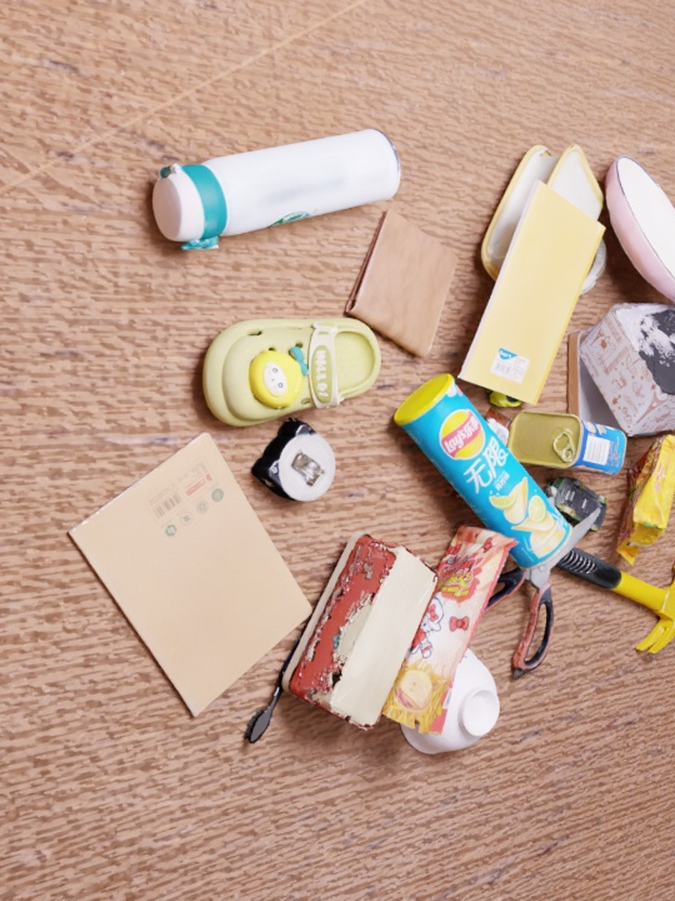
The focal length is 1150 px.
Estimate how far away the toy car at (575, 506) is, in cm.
130.9
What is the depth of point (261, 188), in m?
0.962
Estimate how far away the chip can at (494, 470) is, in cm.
115.5
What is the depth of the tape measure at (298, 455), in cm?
105.4
